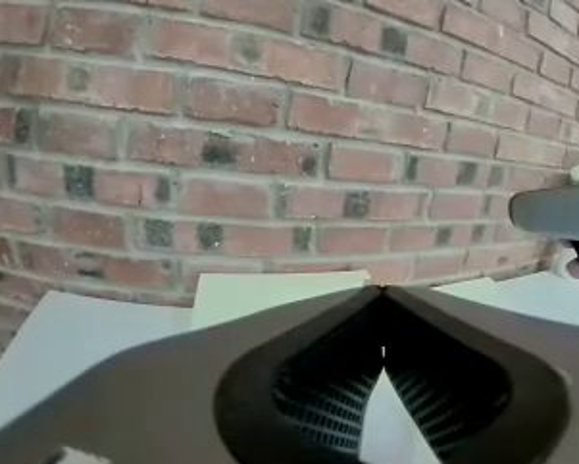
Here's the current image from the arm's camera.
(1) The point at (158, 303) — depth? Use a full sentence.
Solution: In this image, the depth of the point at (158, 303) is roughly 44.6 centimetres.
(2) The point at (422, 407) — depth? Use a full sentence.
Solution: In this image, the depth of the point at (422, 407) is roughly 9.4 centimetres.
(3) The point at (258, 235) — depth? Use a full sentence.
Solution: In this image, the depth of the point at (258, 235) is roughly 41.5 centimetres.
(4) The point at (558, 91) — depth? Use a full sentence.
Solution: In this image, the depth of the point at (558, 91) is roughly 36.1 centimetres.
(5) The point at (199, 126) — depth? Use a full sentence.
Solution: In this image, the depth of the point at (199, 126) is roughly 33.8 centimetres.
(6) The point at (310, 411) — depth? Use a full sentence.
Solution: In this image, the depth of the point at (310, 411) is roughly 8.2 centimetres.
